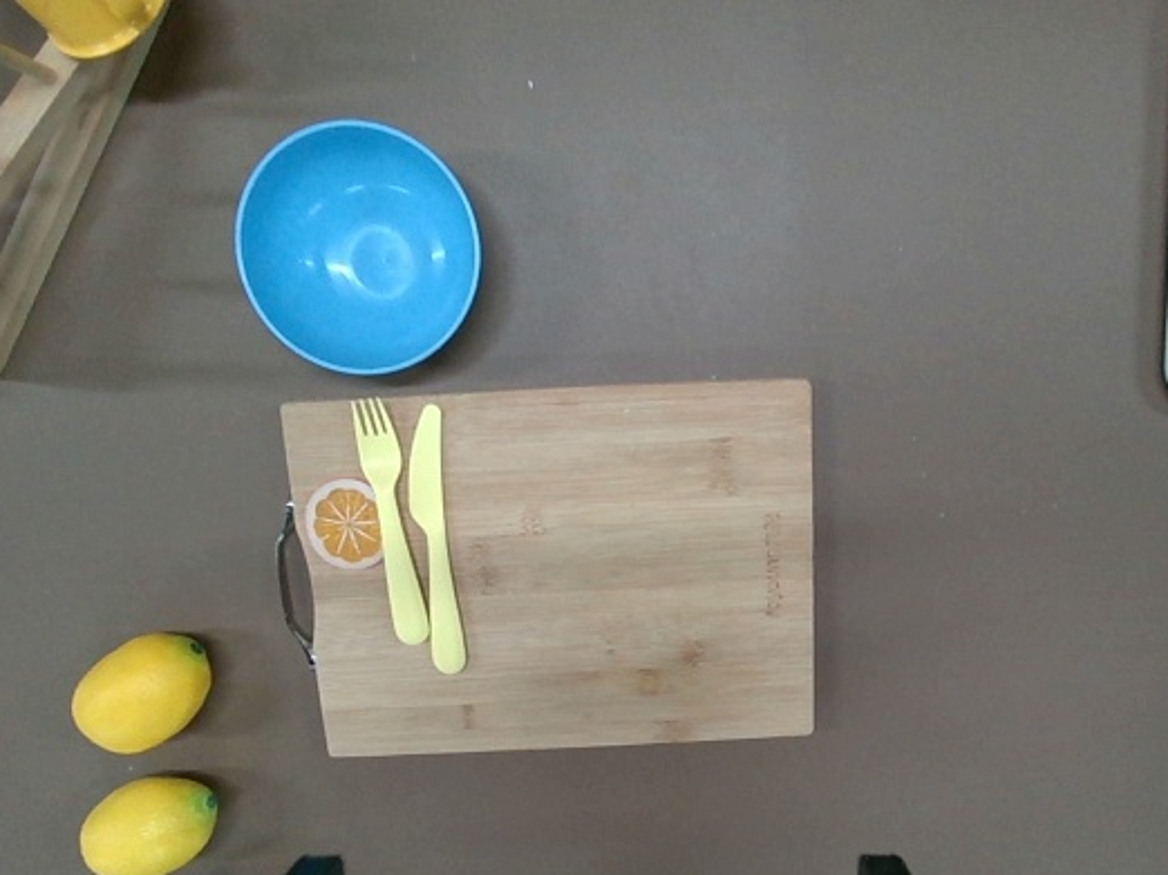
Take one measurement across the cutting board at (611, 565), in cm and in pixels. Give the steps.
True size ≈ 32.1 cm
Endpoints: (310, 578), (811, 557)
Apparent size = √((811 - 310)² + (578 - 557)²) = 501 px
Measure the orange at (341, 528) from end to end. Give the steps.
True size ≈ 5.5 cm
Endpoints: (335, 479), (347, 566)
Apparent size = √((347 - 335)² + (566 - 479)²) = 88 px
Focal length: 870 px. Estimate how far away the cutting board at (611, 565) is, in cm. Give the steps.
Depth = focal length · true size / apparent size = 870 · 32.1 / 501 = 55.7 cm
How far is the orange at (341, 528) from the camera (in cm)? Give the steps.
Depth = focal length · true size / apparent size = 870 · 5.5 / 88 = 54.4 cm
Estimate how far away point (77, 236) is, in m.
0.520
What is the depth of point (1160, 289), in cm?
54.2
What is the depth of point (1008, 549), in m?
0.575
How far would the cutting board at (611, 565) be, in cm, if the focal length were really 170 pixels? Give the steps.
Depth = focal length · true size / apparent size = 170 · 32.1 / 501 = 10.9 cm
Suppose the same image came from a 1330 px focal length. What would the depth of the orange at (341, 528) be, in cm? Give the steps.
Depth = focal length · true size / apparent size = 1330 · 5.5 / 88 = 83.1 cm
